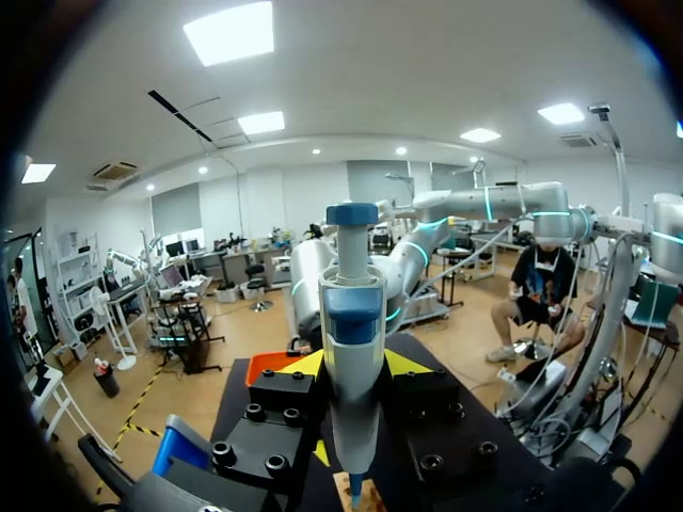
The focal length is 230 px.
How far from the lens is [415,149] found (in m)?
4.380

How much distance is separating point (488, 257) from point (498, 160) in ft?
8.992

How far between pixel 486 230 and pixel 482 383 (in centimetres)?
391.9

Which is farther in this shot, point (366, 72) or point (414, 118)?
point (414, 118)

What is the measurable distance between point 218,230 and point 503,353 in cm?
578.4

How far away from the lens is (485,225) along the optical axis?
4379 mm

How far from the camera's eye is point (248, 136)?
2.822 meters

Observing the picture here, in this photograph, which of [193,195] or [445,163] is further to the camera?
[445,163]

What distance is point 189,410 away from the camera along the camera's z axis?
1.141 metres

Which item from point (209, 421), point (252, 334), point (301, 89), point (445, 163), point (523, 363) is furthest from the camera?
point (445, 163)

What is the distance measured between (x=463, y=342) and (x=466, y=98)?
2.902m

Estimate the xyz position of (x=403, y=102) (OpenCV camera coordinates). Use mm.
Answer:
(680, -2156, 2353)

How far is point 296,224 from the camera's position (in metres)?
5.131

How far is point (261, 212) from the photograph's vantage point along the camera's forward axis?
189.68 inches

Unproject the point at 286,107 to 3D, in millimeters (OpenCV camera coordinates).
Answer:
(-808, -1971, 2203)

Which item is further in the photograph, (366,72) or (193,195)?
(193,195)

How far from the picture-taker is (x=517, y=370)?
132.7 centimetres

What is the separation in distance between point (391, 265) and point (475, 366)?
1685 millimetres

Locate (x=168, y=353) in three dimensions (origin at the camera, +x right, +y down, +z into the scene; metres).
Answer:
(-2.073, 0.979, 1.783)

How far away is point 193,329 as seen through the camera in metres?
2.096

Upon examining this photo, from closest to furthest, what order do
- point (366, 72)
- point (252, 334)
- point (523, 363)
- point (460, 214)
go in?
1. point (460, 214)
2. point (523, 363)
3. point (366, 72)
4. point (252, 334)

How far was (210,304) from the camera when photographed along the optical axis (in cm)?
332.4

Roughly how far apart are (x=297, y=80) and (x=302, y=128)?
1438 mm
